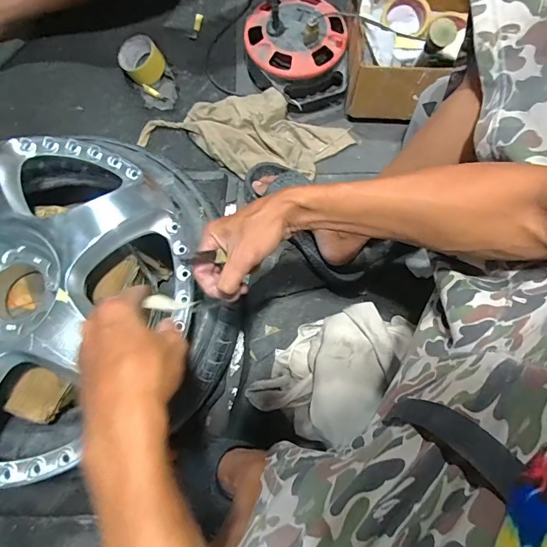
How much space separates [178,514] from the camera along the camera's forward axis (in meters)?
0.212

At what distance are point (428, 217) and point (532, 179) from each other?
84mm

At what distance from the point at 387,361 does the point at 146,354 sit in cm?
42.2

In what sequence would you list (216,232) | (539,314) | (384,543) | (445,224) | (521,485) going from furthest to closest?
1. (216,232)
2. (445,224)
3. (539,314)
4. (384,543)
5. (521,485)

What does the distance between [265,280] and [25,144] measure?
1.404ft

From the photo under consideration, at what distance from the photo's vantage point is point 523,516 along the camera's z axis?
195 mm

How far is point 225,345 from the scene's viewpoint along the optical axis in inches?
23.27

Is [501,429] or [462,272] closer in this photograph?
[501,429]

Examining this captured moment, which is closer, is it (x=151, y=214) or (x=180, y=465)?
(x=151, y=214)

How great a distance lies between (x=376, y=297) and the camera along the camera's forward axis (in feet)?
2.455

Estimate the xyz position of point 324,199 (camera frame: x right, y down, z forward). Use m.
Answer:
(0.050, -0.072, 0.398)

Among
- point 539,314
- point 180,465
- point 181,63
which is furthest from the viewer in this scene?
point 181,63

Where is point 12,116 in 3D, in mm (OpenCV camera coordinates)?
(-558, -335, 853)

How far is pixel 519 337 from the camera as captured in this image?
32.4 centimetres

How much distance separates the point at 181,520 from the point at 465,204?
0.318m

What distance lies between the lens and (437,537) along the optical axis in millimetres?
247

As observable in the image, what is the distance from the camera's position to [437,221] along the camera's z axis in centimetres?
37.1

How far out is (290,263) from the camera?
75.5cm

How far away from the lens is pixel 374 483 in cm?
27.5

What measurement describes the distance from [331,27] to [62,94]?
581 mm

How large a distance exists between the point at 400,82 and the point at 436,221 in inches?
19.13

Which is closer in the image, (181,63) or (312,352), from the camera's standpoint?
(312,352)

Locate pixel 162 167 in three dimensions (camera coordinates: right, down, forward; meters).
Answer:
(-0.175, -0.167, 0.634)
